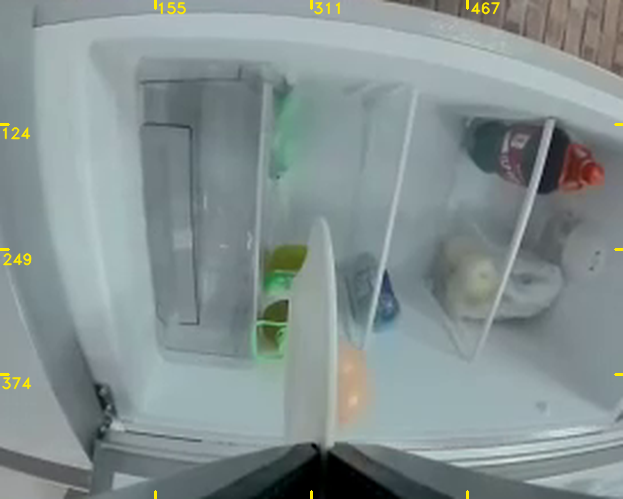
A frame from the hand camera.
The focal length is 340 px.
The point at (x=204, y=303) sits 445 mm from the camera.
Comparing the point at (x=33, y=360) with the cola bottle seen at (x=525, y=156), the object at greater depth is the cola bottle seen at (x=525, y=156).
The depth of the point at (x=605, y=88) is 245 mm.
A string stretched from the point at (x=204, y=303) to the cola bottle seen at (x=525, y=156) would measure 498 mm.
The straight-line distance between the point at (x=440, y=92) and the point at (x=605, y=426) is 564 mm.
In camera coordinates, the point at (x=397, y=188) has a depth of 411 mm.
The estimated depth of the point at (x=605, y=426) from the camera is 396 mm.
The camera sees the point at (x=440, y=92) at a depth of 439 mm.
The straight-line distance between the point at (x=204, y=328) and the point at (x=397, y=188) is 313 mm.
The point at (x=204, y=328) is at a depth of 458 mm.
